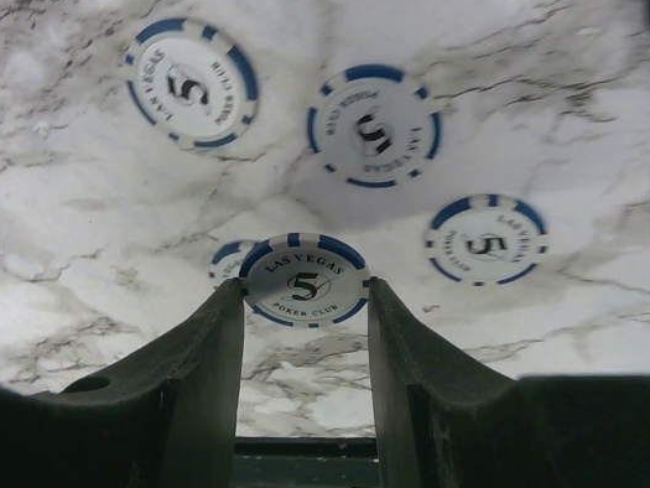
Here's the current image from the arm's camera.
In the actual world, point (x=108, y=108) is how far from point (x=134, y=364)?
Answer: About 0.103 meters
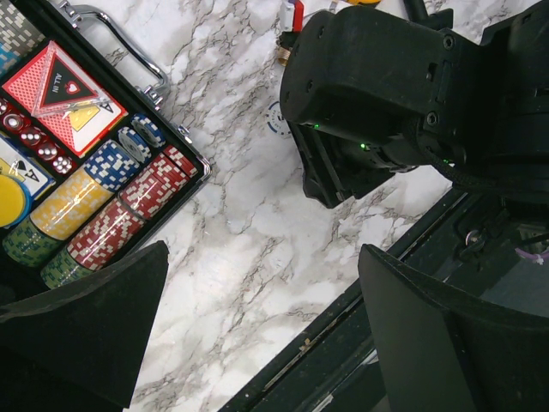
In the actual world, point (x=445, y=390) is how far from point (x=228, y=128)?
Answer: About 0.352 meters
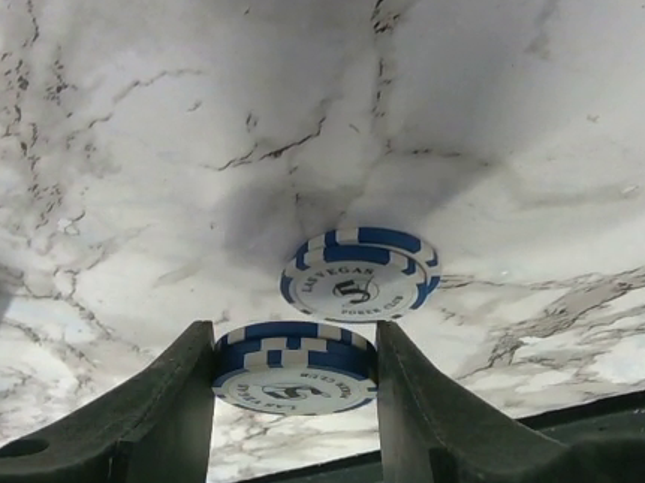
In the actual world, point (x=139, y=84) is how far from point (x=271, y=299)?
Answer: About 0.088 meters
